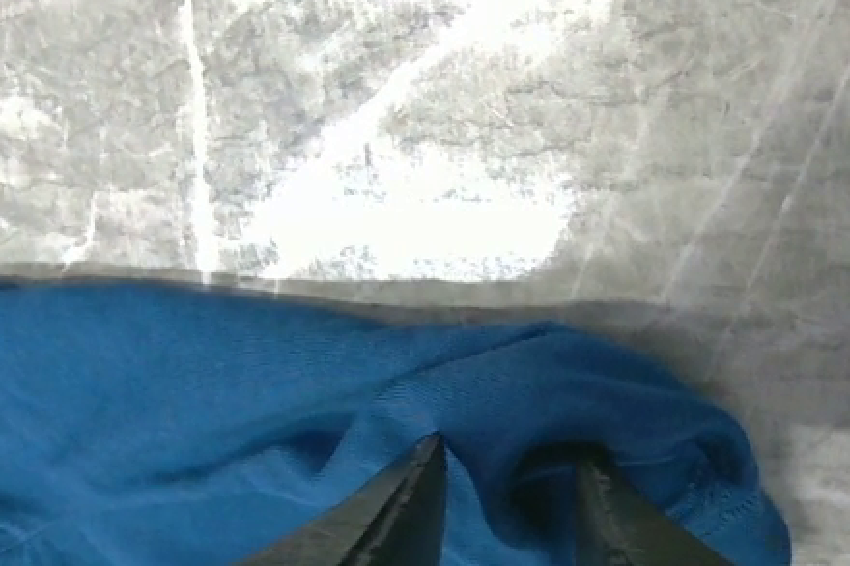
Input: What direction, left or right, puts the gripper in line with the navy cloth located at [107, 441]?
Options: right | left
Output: left
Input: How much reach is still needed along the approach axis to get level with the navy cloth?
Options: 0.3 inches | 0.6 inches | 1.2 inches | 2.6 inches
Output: 1.2 inches
